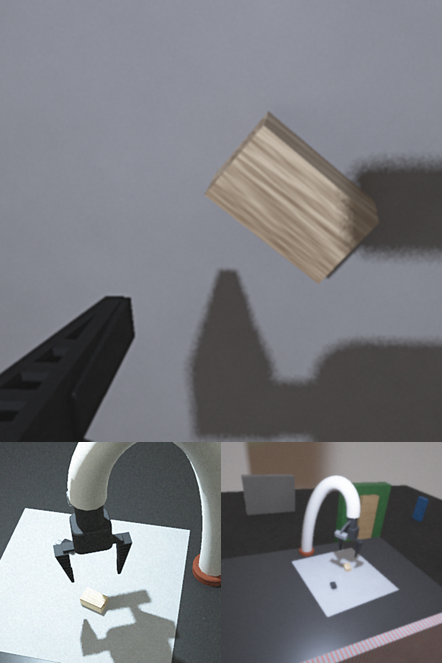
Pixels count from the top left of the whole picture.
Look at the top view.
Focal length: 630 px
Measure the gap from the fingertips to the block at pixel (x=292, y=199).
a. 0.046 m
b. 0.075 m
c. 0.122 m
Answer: b.
